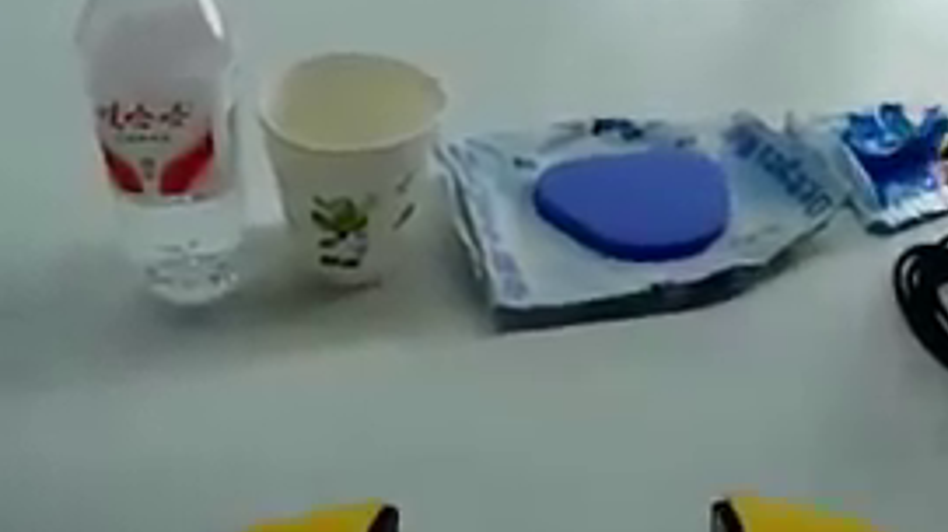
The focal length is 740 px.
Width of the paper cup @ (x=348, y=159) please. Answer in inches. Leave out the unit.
2.4
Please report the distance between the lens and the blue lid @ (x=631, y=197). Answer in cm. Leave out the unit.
36.8
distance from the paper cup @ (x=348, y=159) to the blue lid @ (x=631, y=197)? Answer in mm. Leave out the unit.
160
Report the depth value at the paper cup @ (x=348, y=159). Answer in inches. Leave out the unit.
10.0
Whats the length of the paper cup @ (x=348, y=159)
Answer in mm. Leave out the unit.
92
